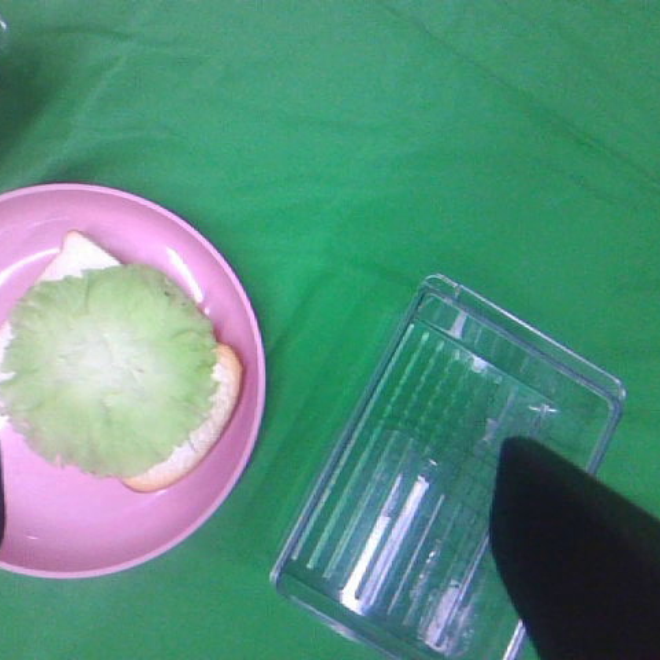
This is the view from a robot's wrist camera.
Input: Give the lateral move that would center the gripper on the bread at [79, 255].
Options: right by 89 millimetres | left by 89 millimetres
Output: left by 89 millimetres
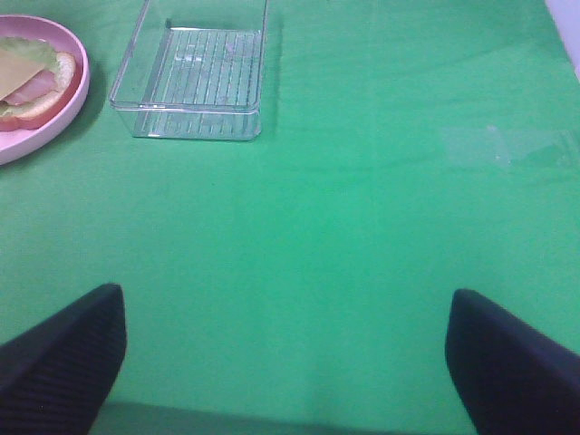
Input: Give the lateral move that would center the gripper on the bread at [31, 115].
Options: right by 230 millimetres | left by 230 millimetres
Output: left by 230 millimetres
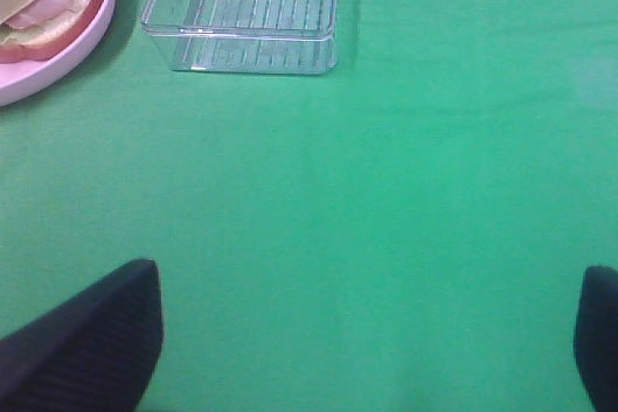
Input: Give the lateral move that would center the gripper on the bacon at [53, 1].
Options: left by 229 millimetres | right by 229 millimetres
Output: left by 229 millimetres
